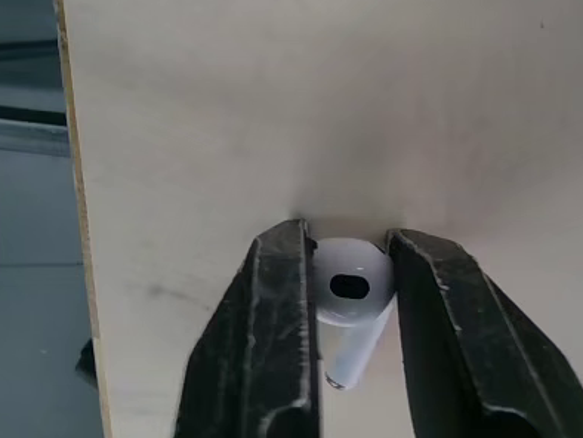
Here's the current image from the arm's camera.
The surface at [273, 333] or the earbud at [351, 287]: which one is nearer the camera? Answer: Looks like the surface at [273, 333].
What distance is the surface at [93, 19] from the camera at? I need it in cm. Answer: Depth: 8.8 centimeters.
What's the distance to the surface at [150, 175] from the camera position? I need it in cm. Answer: Approximately 9.9 centimeters.
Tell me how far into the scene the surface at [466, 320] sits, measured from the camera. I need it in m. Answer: Estimated at 0.069 meters.
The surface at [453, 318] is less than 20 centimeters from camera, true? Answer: Yes.
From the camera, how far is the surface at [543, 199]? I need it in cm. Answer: Looks like 9.4 centimeters.
